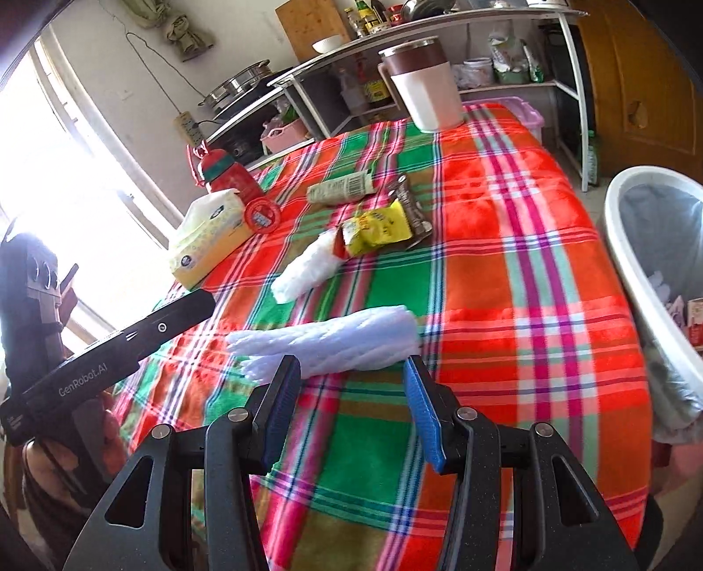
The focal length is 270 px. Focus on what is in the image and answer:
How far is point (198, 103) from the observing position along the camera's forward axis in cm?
108.0

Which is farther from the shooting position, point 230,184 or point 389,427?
point 230,184

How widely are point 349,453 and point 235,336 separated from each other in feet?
0.305

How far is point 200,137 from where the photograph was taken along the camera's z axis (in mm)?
1123

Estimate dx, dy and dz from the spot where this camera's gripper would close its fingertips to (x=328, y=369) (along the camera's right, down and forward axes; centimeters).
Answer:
(-1.2, 0.3, 1.2)

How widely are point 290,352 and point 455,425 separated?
9.4cm

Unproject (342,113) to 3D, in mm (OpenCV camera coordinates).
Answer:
(-30, -846, 1051)

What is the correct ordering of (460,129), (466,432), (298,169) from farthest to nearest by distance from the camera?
(298,169), (460,129), (466,432)

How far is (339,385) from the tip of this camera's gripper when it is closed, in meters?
0.027

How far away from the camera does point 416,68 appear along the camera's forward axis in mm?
238

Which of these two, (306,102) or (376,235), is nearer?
(376,235)

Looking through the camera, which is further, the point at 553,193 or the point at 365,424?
the point at 553,193

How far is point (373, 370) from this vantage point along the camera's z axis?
0.147m

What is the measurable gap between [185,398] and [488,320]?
250 mm

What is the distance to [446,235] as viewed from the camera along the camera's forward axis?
0.183m

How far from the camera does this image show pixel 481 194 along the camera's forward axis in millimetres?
193

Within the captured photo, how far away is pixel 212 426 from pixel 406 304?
5.13 inches

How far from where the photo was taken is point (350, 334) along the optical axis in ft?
0.434

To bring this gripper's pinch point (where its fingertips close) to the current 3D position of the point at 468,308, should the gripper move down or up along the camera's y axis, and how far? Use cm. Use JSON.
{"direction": "up", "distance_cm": 2.9}

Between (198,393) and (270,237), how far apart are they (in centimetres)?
19.5

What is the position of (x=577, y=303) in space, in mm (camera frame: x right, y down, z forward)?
(127, 4, 110)

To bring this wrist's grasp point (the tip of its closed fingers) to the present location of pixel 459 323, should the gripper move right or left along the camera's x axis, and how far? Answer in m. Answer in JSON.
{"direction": "right", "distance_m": 0.060}

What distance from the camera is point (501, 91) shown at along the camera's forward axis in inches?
29.99

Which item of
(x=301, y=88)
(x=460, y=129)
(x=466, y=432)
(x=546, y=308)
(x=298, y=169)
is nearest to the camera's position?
(x=466, y=432)

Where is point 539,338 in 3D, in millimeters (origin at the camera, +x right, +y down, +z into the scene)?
(98, 22, 113)

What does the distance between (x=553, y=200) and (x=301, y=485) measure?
0.253 m

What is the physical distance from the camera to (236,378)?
0.191 meters
